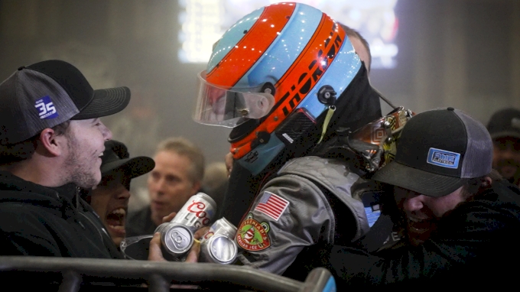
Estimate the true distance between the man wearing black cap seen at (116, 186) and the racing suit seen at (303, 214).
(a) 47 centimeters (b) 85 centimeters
(b) 85 centimeters
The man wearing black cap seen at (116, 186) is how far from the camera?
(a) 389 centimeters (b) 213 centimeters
(b) 213 centimeters
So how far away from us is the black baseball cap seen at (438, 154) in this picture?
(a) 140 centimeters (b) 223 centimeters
(a) 140 centimeters
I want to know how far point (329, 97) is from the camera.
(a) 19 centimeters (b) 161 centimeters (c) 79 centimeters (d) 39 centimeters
(b) 161 centimeters
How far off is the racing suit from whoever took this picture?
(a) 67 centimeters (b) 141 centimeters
(b) 141 centimeters
